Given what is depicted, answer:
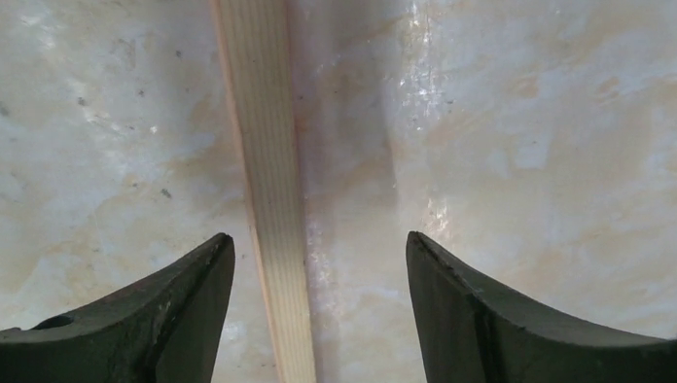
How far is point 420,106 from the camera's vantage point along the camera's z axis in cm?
13.9

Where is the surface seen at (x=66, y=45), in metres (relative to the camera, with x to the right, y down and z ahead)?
(-0.079, -0.042, 0.118)

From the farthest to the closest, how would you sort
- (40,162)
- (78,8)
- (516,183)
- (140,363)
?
(516,183) → (40,162) → (78,8) → (140,363)

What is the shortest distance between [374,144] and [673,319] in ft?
0.65

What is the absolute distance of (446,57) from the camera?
129mm

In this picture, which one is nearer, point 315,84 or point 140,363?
point 140,363

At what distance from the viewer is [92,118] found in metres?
0.13

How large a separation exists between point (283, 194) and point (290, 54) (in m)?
0.05

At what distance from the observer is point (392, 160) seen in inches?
5.92

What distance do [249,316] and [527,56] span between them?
0.16 m

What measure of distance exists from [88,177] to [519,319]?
14.1 cm

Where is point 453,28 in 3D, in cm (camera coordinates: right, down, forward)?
(3.4, -4.8, 12.4)

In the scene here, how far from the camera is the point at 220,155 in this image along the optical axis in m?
0.14

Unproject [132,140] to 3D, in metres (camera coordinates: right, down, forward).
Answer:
(-0.069, -0.017, 0.138)

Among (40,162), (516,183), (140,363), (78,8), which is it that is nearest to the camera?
(140,363)

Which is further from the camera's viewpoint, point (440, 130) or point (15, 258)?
point (15, 258)

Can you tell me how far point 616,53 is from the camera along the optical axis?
0.435 feet

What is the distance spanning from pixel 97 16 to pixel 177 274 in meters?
0.08

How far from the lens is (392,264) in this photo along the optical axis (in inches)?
7.19

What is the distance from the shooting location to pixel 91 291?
0.18 meters

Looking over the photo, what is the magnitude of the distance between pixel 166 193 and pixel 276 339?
0.10 meters

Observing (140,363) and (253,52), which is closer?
(140,363)

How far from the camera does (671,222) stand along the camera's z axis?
18.0cm
